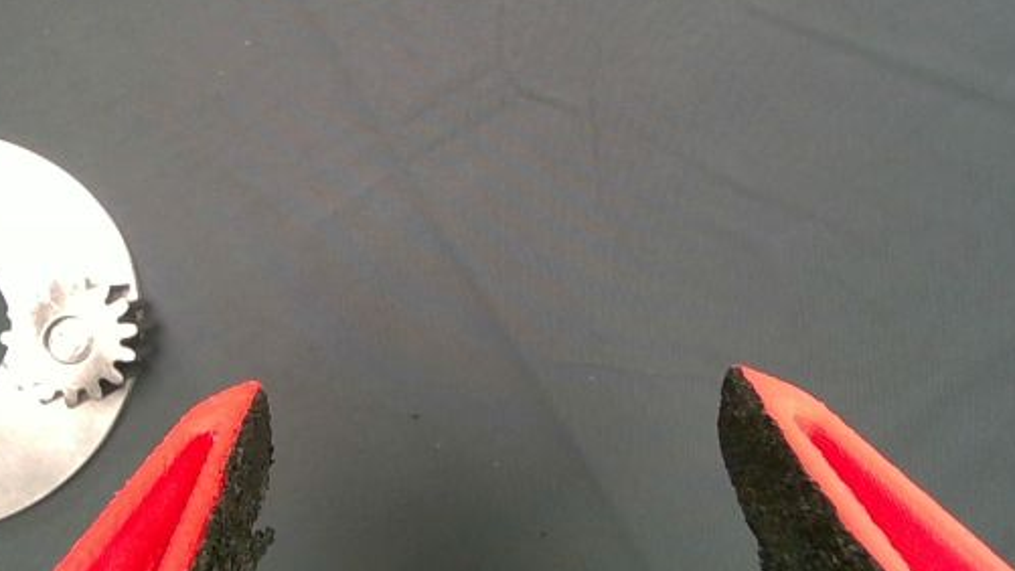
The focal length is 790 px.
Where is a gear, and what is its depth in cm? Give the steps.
Position in the image: (69, 341)
Endpoints: (70, 286), (70, 405)
Apparent span = 405 − 286 = 119 px
Actual span ≈ 3.8 cm
Depth = focal length × actual span ÷ apparent span = 790 × 3.8 ÷ 119 = 25.2 cm
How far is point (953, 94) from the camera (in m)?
0.325
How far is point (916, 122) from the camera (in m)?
0.322
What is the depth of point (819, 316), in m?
0.310
